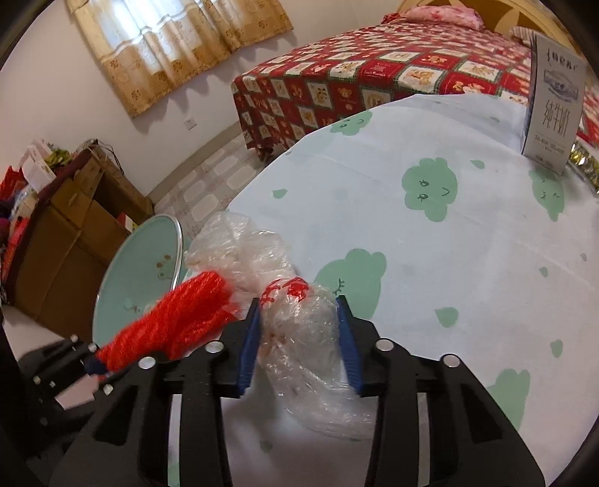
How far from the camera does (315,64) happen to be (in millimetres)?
498

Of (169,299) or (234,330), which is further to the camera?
(169,299)

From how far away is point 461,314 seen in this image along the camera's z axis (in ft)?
0.321

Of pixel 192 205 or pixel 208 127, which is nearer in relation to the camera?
pixel 192 205

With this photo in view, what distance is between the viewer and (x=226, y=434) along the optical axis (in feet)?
0.322

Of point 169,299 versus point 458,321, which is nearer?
point 458,321

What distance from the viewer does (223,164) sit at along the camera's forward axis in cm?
159.7

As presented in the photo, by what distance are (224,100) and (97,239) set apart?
5.013 ft

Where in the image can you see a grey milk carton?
[554,109]

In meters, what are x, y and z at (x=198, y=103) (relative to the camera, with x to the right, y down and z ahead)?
(-0.782, -1.139, 1.483)

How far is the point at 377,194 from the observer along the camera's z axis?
0.520 feet

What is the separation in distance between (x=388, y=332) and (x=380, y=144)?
0.157m

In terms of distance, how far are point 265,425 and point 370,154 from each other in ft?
0.691

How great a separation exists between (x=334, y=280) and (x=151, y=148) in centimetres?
194.2

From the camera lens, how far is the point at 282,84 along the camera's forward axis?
0.607 m

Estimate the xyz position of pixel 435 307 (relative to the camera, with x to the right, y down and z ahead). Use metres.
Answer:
(0.076, 0.034, 0.106)

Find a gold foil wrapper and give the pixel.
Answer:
[584,165]

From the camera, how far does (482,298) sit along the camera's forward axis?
0.096m

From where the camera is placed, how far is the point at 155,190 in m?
1.677
